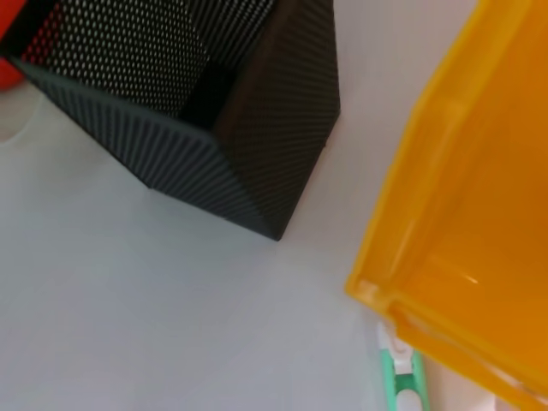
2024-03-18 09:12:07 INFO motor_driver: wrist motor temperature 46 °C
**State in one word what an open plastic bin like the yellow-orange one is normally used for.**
Storage

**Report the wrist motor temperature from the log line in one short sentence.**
The wrist motor temperature is 46 °C.

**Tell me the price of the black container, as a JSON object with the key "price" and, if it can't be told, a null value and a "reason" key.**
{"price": null, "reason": "The photo doesn't show what the container cost."}

**Determine the distance from the yellow trash can @ [462, 214] to pixel [229, 230]. Answer in centimeters. Reply in plain English.**
~10 cm

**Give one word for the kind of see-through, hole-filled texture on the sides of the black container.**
Mesh

